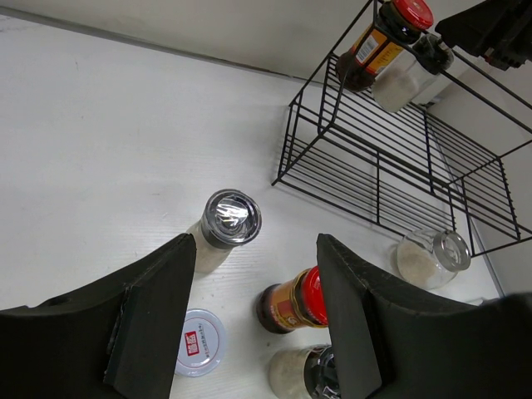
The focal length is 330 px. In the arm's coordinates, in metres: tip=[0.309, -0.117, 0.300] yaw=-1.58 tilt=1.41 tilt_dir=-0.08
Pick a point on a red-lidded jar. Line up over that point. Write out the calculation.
Red-lidded jar: pixel (293, 305)
Going straight down, the gripper lands at: (156, 327)
Gap right in the image ≈ 0.125 m
Gap up in the image ≈ 0.016 m
Image right, in the arm's axes = (cos(yaw), sin(yaw)) = (cos(-1.58), sin(-1.58)) = (-0.009, -1.000)
Image up, in the arm's axes = (-sin(yaw), cos(yaw)) = (1.000, -0.009)
Move = gap right × image right + gap up × image up = 0.125 × (-0.009, -1.000) + 0.016 × (1.000, -0.009) = (0.015, -0.125) m
New position = tip + move = (0.309, -0.117) + (0.015, -0.125) = (0.324, -0.242) m
Distance to move = √(0.015² + (-0.125)²) = 0.126 m
Lined up already (within 0.02 m)? 0.126 ≥ 0.02, so no
